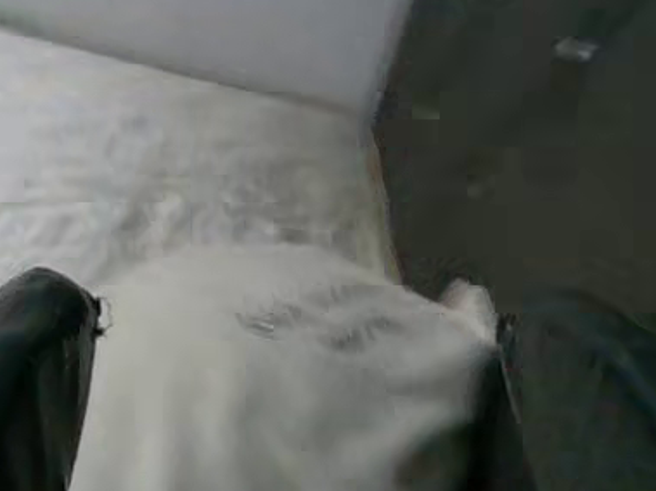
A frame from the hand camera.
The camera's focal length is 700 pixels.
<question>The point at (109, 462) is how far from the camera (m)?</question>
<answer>Approximately 0.33 meters.</answer>
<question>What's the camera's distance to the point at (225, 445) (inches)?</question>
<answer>Roughly 14 inches from the viewpoint.</answer>
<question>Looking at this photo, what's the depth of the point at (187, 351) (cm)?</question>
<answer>I'd say 43 centimeters.</answer>
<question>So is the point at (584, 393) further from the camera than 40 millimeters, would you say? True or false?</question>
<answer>True.</answer>
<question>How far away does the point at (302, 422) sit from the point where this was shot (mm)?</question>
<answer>It's roughly 396 millimeters from the lens.</answer>
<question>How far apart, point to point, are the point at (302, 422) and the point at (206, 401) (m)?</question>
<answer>approx 0.06 meters</answer>
